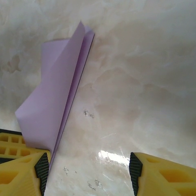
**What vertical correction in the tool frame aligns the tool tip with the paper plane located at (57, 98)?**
up: 6 millimeters

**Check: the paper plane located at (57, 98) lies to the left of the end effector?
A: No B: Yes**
B

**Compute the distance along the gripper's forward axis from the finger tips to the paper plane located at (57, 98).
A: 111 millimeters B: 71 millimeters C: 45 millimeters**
B

